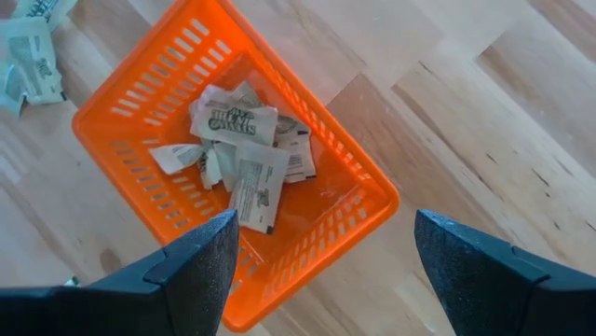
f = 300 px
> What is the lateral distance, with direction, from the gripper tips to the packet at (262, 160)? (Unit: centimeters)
3.7 left
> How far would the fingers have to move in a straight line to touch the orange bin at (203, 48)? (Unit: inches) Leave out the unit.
5.6
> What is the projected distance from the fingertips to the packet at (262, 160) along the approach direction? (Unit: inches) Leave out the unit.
3.4
